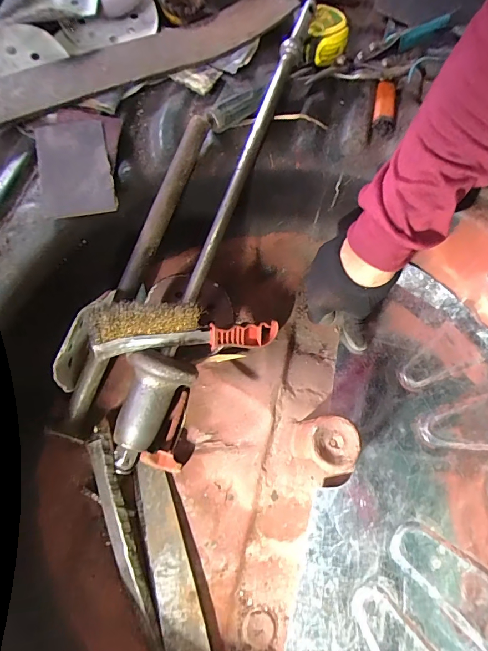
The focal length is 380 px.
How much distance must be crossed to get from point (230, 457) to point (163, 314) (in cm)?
17.5

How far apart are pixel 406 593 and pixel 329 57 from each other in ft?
2.000

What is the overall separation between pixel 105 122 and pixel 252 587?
1.728 ft

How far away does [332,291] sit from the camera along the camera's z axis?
440 millimetres

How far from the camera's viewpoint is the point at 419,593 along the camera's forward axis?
0.376 metres

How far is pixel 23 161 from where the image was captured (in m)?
0.417

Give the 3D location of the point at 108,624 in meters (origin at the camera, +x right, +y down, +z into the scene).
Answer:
(-0.131, 0.289, 0.372)

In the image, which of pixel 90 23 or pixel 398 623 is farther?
pixel 90 23

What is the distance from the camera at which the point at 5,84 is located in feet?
1.428

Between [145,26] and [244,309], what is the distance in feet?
1.276

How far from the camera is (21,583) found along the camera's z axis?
1.341 ft

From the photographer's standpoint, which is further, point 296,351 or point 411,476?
point 296,351

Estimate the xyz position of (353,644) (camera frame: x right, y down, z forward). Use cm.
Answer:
(10.3, 30.0, 36.2)

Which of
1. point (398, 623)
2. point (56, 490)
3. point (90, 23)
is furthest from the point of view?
point (90, 23)

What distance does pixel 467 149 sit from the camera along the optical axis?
1.047 feet

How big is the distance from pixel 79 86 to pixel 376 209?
36.3 centimetres

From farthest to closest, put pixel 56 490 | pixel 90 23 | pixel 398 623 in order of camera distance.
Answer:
pixel 90 23, pixel 56 490, pixel 398 623

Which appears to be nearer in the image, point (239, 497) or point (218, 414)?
point (239, 497)

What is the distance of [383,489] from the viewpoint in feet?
1.336

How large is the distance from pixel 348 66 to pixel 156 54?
23.3 cm

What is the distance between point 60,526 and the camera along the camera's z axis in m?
0.409

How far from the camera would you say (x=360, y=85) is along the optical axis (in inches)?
18.91

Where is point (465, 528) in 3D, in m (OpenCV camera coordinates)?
(0.231, 0.212, 0.400)
